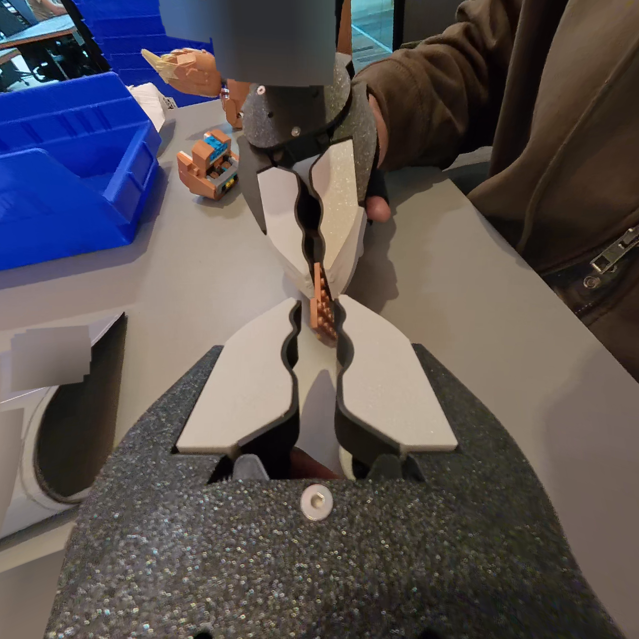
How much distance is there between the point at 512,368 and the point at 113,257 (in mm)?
375

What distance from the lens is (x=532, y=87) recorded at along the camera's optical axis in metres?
0.22

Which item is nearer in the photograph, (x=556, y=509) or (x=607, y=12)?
(x=556, y=509)

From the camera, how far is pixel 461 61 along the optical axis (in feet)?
0.82

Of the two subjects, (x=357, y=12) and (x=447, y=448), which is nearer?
(x=447, y=448)

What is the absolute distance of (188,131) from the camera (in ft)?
1.51

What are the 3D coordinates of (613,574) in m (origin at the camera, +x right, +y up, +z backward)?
(0.128, -0.111, -0.117)

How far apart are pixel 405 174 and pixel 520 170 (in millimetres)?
132

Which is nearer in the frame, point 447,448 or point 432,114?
point 447,448

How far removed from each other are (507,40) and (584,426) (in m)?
0.33

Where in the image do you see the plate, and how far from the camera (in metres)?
(321, 311), 0.140 metres

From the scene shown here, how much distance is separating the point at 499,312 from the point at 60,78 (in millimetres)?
4851

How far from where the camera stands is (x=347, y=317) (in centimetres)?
10.9

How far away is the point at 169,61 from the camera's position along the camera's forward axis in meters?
0.37

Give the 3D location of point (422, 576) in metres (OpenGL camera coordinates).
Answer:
(0.016, -0.040, -0.041)

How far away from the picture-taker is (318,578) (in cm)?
4.1

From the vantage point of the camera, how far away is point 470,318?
7.71 inches

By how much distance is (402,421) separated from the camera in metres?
0.07
